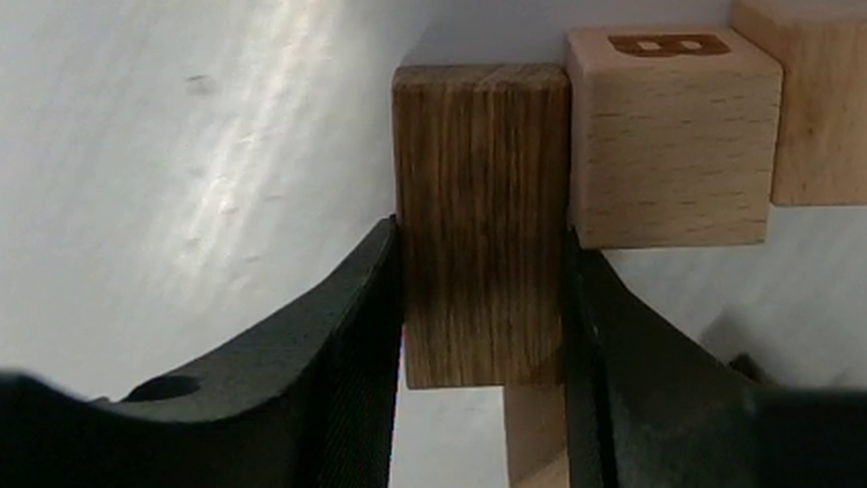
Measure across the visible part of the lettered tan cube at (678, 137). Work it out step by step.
Actual size ≈ 3.1 cm
Edge pixels: (572, 137), (776, 137)
Size in the image = 776 − 572 = 204 px
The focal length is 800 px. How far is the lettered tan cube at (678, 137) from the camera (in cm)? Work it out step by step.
Distance = focal length × actual size ÷ size in the image = 800 × 3.1 ÷ 204 = 12.2 cm
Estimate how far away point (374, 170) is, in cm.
15.0
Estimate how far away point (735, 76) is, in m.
0.116
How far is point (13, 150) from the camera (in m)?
0.146
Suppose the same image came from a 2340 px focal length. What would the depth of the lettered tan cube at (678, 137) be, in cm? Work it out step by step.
Distance = focal length × actual size ÷ size in the image = 2340 × 3.1 ÷ 204 = 35.6 cm
